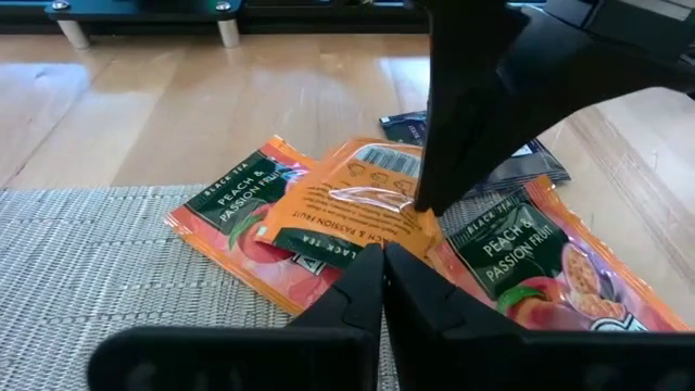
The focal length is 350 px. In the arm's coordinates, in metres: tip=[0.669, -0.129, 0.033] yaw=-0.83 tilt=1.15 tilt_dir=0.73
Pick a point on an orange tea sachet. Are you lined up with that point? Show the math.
Orange tea sachet: pixel (353, 201)
Spot straight below the gripper: (378, 296)
Offset right in the image ≈ -0.009 m
Offset up in the image ≈ 0.035 m
Image right, in the arm's axes = (cos(yaw), sin(yaw)) = (cos(-0.83), sin(-0.83)) = (0.675, -0.738)
Image up, in the arm's axes = (-sin(yaw), cos(yaw)) = (0.738, 0.675)
Move = offset right · image right + offset up · image up = -0.009 · (0.675, -0.738) + 0.035 · (0.738, 0.675) = (0.020, 0.030) m
Target = tip + move = (0.669, -0.129) + (0.020, 0.030) = (0.689, -0.099) m
Length of the move = √(0.020² + 0.030²) = 0.036 m
Lined up (within 0.02 m)? 0.036 ≥ 0.02, so no
